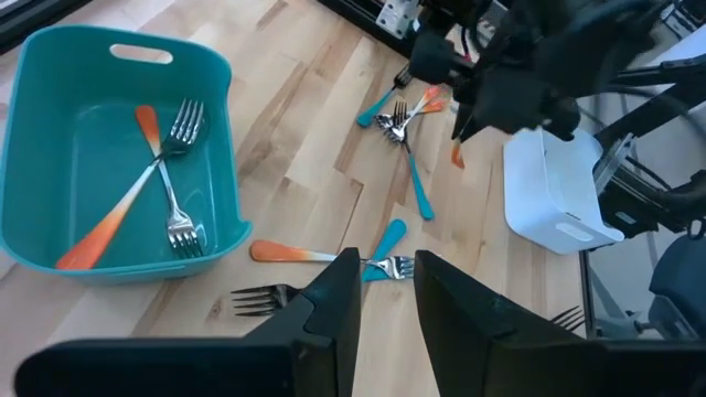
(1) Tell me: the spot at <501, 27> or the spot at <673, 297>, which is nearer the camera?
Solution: The spot at <501, 27>
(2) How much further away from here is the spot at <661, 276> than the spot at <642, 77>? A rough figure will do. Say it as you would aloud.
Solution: Thirty-one inches
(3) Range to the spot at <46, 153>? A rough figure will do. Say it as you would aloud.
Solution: Eleven inches
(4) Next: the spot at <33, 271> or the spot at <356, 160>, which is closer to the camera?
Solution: The spot at <33, 271>
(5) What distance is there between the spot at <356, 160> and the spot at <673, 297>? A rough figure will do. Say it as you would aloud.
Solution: Fifty-five inches
